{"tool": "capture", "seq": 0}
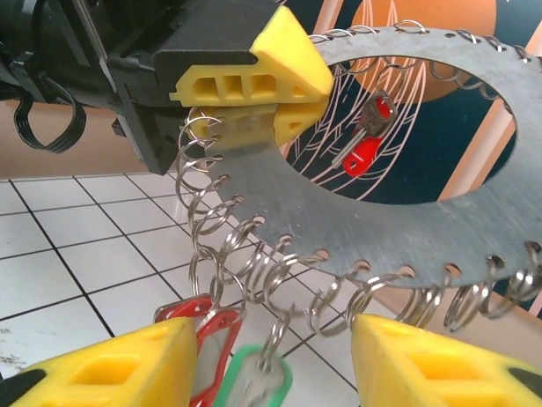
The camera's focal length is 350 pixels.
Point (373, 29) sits 17.0 cm from the camera.
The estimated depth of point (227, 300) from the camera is 48.4 cm.
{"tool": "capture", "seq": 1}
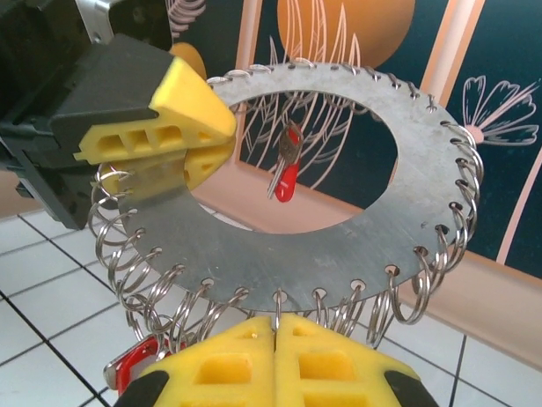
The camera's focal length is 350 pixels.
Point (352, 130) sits 58.3 cm from the camera.
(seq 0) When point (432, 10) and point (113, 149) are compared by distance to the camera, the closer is point (432, 10).
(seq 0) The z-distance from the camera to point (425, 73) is 55.3 cm.
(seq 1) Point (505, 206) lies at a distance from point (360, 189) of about 21.0 cm.
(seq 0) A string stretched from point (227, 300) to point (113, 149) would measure 47.3 cm.
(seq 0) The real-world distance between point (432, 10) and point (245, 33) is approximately 53.6 cm.
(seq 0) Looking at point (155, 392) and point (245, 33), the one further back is point (245, 33).
